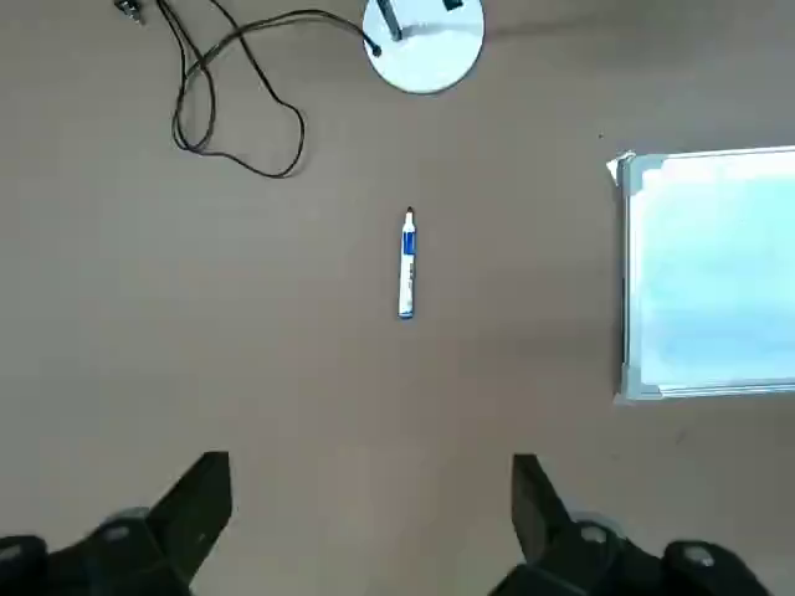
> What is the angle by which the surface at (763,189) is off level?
1°.
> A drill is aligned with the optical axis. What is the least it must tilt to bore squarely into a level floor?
8°.
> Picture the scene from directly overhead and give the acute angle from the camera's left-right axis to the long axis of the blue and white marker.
88°.
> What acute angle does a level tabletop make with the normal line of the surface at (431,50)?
84°.
